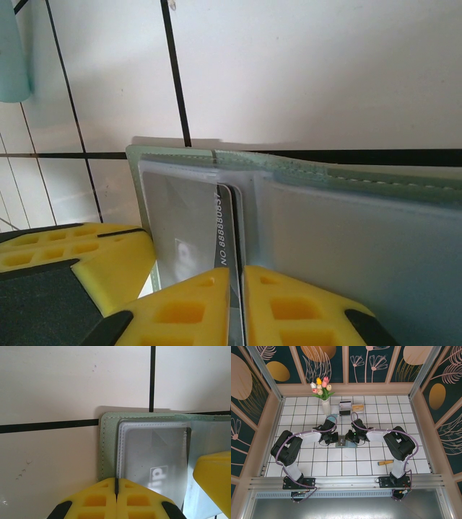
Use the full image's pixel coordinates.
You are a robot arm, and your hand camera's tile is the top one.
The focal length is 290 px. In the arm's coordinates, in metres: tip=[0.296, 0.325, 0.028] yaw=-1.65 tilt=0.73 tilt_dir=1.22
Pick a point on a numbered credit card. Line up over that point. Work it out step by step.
Numbered credit card: at (219, 230)
Going straight down, the gripper lands at: (246, 273)
Offset right in the image ≈ -0.012 m
Offset up in the image ≈ 0.012 m
Image right, in the arm's axes = (cos(yaw), sin(yaw)) = (cos(-1.65), sin(-1.65)) = (-0.079, -0.997)
Image up, in the arm's axes = (-sin(yaw), cos(yaw)) = (0.997, -0.079)
Move = offset right * image right + offset up * image up = -0.012 * (-0.079, -0.997) + 0.012 * (0.997, -0.079) = (0.013, 0.011) m
New position = tip + move = (0.296, 0.325) + (0.013, 0.011) = (0.309, 0.336) m
Distance to move = sqrt(0.013^2 + 0.011^2) = 0.017 m
Lined up before the move (within 0.02 m)? 0.017 < 0.02, so yes
